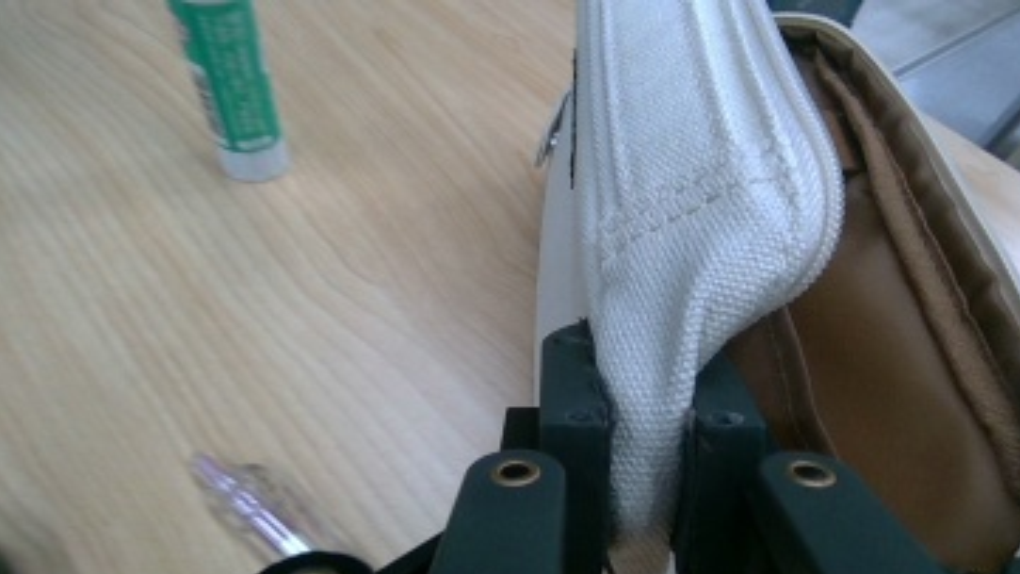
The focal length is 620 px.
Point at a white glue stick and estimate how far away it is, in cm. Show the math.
Location: (238, 63)
Opposite edges: (202, 95), (266, 74)
Size in pixels = √((266 - 202)² + (95 - 74)²) = 67 px
Actual size ≈ 2.3 cm
Depth = focal length · actual size / size in pixels = 620 · 2.3 / 67 = 21.3 cm
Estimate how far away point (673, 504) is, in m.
0.086
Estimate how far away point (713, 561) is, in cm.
8.0
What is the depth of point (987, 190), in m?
0.333
